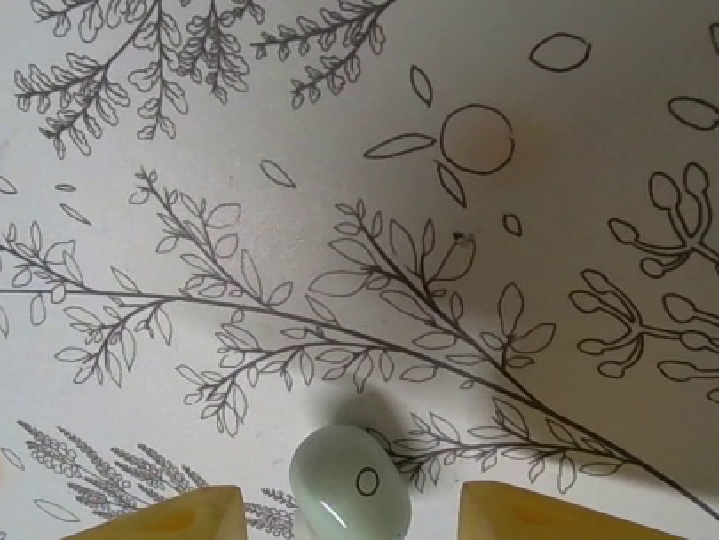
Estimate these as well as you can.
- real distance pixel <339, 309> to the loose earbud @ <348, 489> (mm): 26
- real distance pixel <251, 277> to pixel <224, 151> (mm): 20
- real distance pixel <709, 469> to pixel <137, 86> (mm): 95
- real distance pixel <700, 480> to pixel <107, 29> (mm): 102
